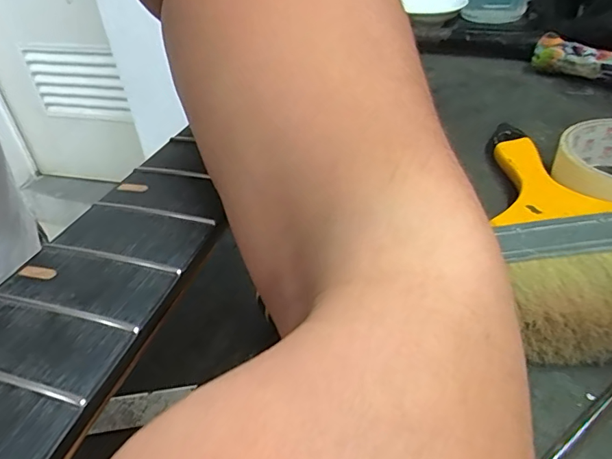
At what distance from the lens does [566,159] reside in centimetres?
31.4

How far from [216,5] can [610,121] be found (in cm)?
30.7

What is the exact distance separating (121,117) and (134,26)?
433mm

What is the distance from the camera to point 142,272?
0.459ft

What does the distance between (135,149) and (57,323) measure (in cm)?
136.6

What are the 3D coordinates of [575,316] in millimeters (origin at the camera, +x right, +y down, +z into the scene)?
(124, 40, 222)

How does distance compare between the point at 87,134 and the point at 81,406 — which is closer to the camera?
the point at 81,406

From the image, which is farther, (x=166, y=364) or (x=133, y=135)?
(x=133, y=135)

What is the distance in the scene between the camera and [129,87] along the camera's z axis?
1.098m

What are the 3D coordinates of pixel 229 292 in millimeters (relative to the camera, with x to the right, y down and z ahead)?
(-47, 39, 292)

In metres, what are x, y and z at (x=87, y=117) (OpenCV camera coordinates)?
(-0.634, -0.325, 1.378)

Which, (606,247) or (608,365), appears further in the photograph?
(606,247)

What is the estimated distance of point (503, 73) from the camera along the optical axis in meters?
0.517

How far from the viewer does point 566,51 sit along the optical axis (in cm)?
46.0

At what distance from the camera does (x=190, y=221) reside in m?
0.159

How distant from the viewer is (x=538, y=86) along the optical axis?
49.0cm

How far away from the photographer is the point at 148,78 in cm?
102.2

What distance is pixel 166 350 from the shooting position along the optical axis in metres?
0.260

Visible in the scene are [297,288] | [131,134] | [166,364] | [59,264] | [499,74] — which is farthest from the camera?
[131,134]

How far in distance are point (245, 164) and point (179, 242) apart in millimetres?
38

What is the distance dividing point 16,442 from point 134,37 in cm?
101.2

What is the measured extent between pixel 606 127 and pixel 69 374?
371mm

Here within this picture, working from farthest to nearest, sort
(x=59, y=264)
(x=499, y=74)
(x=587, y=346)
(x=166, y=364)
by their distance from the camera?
(x=499, y=74) → (x=166, y=364) → (x=587, y=346) → (x=59, y=264)
